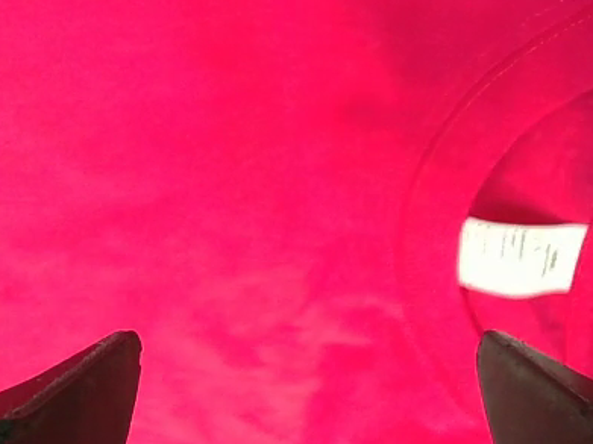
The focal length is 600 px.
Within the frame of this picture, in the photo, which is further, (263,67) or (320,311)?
(320,311)

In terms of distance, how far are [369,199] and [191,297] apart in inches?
3.45

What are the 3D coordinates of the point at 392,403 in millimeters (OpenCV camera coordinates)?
(37, 71, 226)

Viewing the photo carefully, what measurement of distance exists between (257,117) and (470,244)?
78 mm

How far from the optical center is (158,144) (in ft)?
0.680

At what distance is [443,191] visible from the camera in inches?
7.10

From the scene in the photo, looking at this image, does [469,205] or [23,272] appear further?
[23,272]

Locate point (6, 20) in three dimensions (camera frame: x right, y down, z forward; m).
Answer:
(-0.096, -0.067, 0.205)

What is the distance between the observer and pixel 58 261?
0.832 feet

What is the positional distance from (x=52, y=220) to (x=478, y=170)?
0.168 metres

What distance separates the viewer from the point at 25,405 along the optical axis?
95mm

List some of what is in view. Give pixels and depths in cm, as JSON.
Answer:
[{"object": "shirt", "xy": [202, 202], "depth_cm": 21.2}]

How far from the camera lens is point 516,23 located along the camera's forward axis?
15.2 centimetres

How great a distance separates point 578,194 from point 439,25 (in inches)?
2.42

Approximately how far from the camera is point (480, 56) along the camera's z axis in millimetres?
159

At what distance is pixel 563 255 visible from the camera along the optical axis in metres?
0.176

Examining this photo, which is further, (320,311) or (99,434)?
(320,311)

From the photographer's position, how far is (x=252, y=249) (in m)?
0.214
